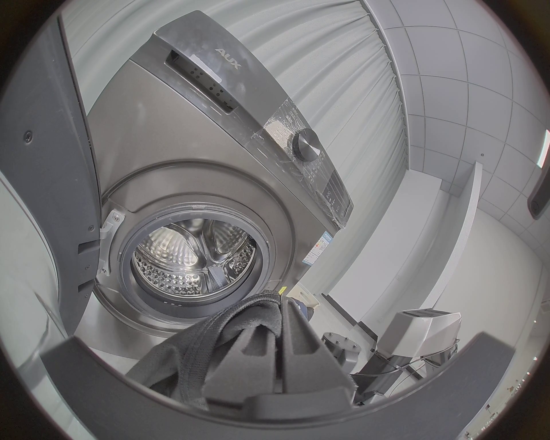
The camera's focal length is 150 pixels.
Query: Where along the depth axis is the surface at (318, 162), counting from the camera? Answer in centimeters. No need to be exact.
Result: 29
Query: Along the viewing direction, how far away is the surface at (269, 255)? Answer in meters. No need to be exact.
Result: 0.35
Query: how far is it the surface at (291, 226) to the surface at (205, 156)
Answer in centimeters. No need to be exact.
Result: 23
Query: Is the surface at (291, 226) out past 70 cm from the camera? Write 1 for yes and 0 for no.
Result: 0
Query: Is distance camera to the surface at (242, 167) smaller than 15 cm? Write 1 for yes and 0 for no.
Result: 0
